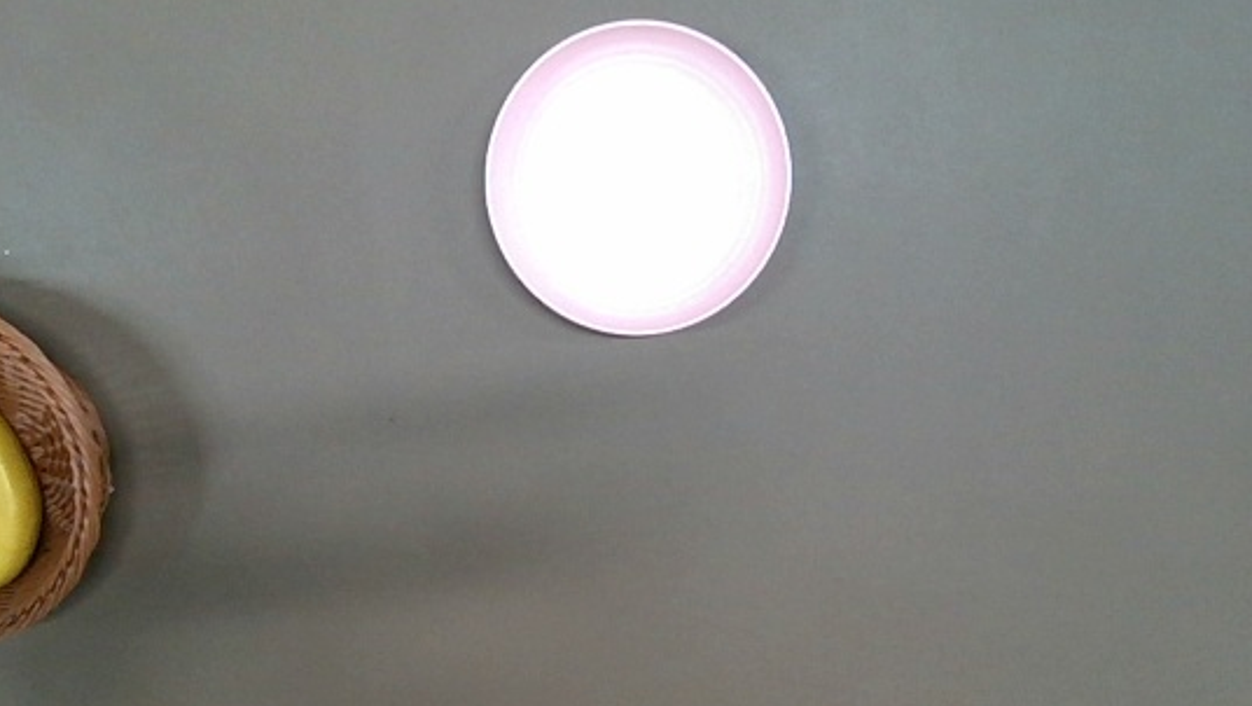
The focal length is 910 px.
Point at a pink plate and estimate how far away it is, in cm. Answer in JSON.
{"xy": [638, 160], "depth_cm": 58.9}
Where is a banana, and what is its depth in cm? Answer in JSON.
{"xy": [1, 480], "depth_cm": 60.0}
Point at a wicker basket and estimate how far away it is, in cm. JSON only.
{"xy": [57, 421], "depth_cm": 57.5}
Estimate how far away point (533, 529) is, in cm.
65.0
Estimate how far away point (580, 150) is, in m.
0.588
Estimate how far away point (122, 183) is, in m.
0.611
